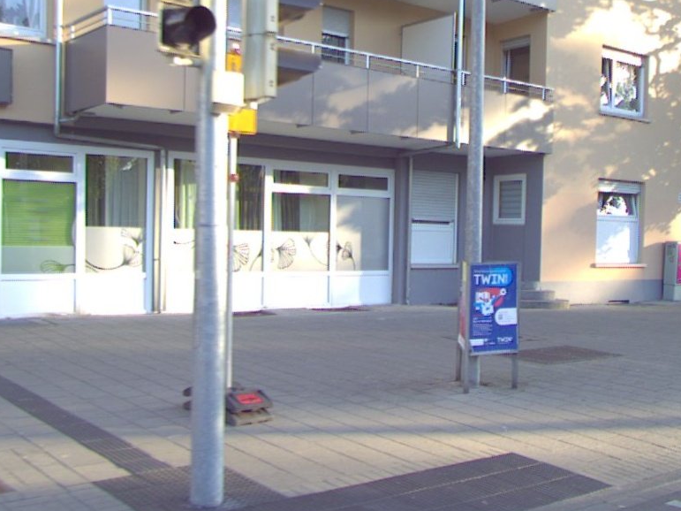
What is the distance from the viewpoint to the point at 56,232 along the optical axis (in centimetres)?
1331

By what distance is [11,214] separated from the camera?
1286 centimetres

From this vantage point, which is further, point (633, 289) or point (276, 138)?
point (633, 289)

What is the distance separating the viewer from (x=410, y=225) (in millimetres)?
17277

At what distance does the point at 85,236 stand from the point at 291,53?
912 cm

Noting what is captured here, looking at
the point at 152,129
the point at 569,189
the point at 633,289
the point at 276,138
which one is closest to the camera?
the point at 152,129

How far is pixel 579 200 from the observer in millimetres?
18484

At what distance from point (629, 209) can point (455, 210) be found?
14.4ft

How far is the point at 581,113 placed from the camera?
60.3ft

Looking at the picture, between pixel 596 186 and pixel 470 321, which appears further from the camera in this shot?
pixel 596 186

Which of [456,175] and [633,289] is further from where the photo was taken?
[633,289]

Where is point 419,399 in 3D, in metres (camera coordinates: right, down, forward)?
(0.73, 1.28, 8.13)

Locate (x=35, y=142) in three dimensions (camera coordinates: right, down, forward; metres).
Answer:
(-4.56, -1.63, 13.04)

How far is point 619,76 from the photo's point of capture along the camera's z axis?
64.0ft

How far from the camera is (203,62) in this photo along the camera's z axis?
5.07m

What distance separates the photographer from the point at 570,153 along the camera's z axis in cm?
1822

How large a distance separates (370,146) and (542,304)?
446cm

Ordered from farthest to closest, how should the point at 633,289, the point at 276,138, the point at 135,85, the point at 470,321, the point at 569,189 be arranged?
the point at 633,289, the point at 569,189, the point at 276,138, the point at 135,85, the point at 470,321

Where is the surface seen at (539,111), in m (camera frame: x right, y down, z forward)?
(3.89, -2.72, 17.32)

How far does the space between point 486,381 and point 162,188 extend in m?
7.08

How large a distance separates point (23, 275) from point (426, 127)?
23.5ft

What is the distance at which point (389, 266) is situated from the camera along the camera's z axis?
1740 centimetres

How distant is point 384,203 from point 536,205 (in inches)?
126
